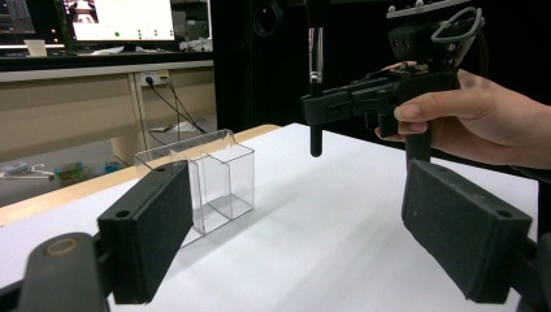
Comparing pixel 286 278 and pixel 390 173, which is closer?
pixel 286 278

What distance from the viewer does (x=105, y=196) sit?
0.412m

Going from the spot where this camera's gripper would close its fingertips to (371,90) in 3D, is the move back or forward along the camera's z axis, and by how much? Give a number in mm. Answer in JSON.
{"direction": "forward", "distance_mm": 134}

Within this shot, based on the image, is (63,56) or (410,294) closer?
(410,294)

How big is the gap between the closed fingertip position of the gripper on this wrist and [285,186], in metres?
0.340

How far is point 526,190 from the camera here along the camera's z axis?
17.63 inches

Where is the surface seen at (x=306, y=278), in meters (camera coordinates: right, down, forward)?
(0.030, 0.123, 0.281)

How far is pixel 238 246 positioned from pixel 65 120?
135.1cm

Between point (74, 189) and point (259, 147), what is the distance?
1.106ft

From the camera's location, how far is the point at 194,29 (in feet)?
10.083

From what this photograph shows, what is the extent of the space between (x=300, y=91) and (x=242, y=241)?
0.954 metres

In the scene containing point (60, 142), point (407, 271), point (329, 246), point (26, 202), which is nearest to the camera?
point (407, 271)

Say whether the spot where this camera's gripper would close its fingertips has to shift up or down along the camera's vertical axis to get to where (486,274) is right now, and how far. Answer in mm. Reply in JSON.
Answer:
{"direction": "down", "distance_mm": 21}

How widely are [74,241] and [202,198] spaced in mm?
256

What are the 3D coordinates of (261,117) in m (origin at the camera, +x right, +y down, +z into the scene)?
(-0.067, -0.184, 1.359)

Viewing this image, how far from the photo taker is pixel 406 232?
350 mm

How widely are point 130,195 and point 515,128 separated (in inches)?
11.05

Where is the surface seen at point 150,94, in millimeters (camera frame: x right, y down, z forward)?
(-647, -318, 1447)

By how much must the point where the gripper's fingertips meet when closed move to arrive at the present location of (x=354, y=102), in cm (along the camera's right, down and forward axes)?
(6.0, -5.6, 13.8)

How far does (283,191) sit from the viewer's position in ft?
1.424

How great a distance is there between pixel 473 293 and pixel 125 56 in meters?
1.371

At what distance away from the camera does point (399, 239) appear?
337mm

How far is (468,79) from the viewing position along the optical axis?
255mm

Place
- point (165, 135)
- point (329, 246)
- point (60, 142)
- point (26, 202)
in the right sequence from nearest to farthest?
point (329, 246) → point (26, 202) → point (60, 142) → point (165, 135)

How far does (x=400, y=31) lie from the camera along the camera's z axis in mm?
248

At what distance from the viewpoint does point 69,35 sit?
1347 mm

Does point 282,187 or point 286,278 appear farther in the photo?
point 282,187
